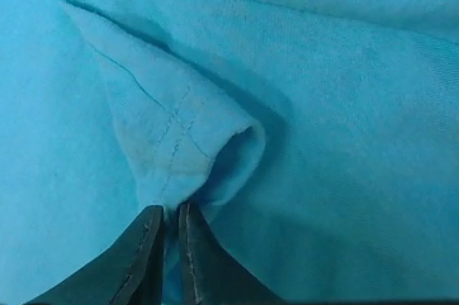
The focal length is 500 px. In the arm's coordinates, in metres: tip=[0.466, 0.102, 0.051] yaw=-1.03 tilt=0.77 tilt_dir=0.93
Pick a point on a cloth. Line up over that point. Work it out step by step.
Cloth: pixel (334, 55)
Spot straight below the gripper: (171, 215)
Error right in the picture ≈ 0.045 m
Error up in the picture ≈ 0.045 m
Picture right, in the arm's axes = (cos(yaw), sin(yaw)) = (cos(-1.03), sin(-1.03)) = (0.515, -0.857)
Picture up, in the arm's axes = (-sin(yaw), cos(yaw)) = (0.857, 0.515)
Move = error right * picture right + error up * picture up = 0.045 * (0.515, -0.857) + 0.045 * (0.857, 0.515) = (0.062, -0.015) m
New position = tip + move = (0.466, 0.102) + (0.062, -0.015) = (0.528, 0.087) m
Distance to move = sqrt(0.062^2 + (-0.015)^2) = 0.064 m
Lined up before the move (within 0.02 m)? 0.064 >= 0.02, so no
